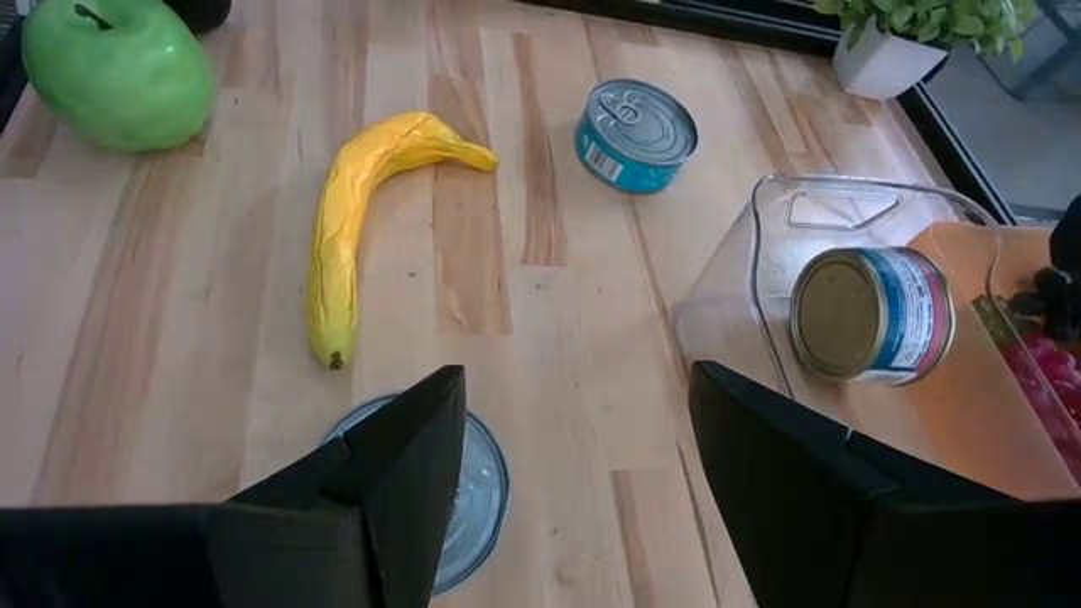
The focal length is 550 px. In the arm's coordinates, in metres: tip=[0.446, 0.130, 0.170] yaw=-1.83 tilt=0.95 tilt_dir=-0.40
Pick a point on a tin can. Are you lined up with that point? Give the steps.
Tin can: pixel (480, 504)
Going straight down, the gripper lands at: (494, 531)
Gap right in the image ≈ -0.006 m
Gap up in the image ≈ 0.011 m
Image right, in the arm's axes = (cos(yaw), sin(yaw)) = (cos(-1.83), sin(-1.83)) = (-0.256, -0.967)
Image up, in the arm's axes = (-sin(yaw), cos(yaw)) = (0.967, -0.256)
Move = gap right · image right + gap up · image up = -0.006 · (-0.256, -0.967) + 0.011 · (0.967, -0.256) = (0.012, 0.003) m
Target = tip + move = (0.446, 0.130) + (0.012, 0.003) = (0.458, 0.133) m
Length of the move = √(0.012² + 0.003²) = 0.012 m
Lined up (within 0.02 m)? 0.012 < 0.02, so yes
